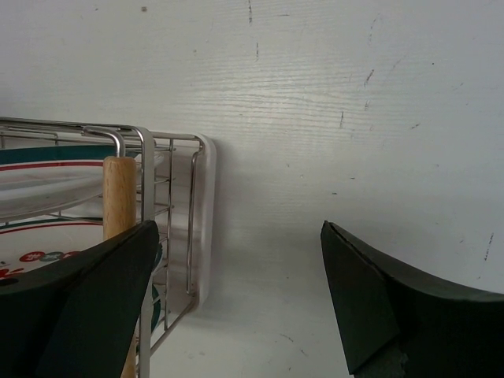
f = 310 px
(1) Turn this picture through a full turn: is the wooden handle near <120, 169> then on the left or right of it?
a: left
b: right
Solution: a
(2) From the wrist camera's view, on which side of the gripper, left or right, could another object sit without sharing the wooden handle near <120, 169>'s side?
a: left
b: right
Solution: b
